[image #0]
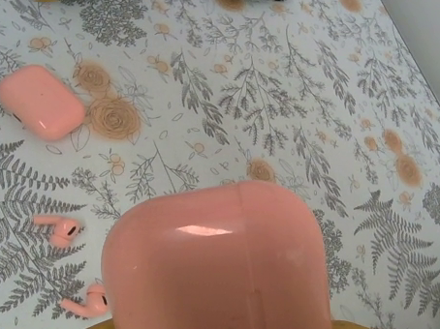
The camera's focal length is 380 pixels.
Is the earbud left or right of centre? left
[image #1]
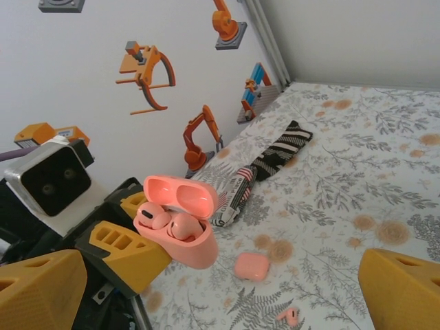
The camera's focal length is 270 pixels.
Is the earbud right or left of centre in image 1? left
